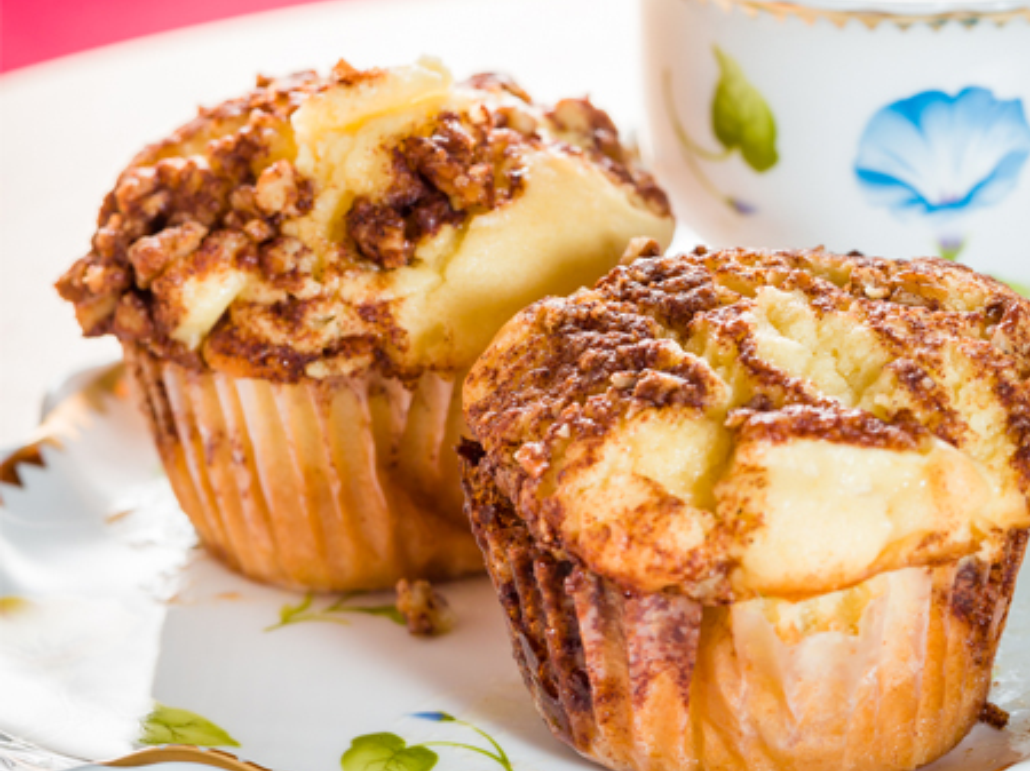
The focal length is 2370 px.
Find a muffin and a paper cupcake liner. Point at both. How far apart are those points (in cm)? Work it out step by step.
Muffin: at (770, 511), depth ≈ 26.8 cm
Paper cupcake liner: at (747, 669), depth ≈ 28.0 cm
Gap across the image ≈ 2.0 cm
Depth gap = 28.0 − 26.8 = 1.2 cm
Total distance = √(gap across the image² + depth gap²) = √(2.0² + 1.2²) = 2.3 cm
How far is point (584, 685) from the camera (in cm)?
29.0
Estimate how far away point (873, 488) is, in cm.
27.0
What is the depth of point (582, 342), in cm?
29.1
